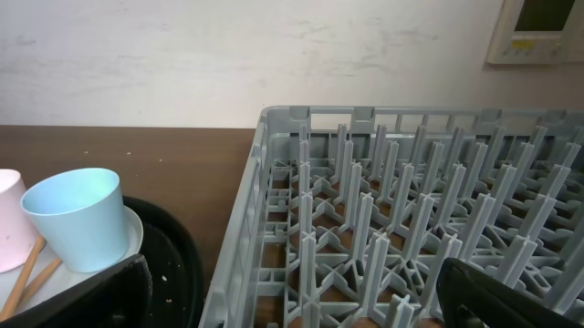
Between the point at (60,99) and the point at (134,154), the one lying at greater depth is the point at (60,99).
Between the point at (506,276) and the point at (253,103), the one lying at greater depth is the point at (253,103).
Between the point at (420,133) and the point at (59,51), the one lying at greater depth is the point at (59,51).
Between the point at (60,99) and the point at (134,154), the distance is 25.3 centimetres.
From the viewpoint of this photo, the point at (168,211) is 39.1 centimetres away.
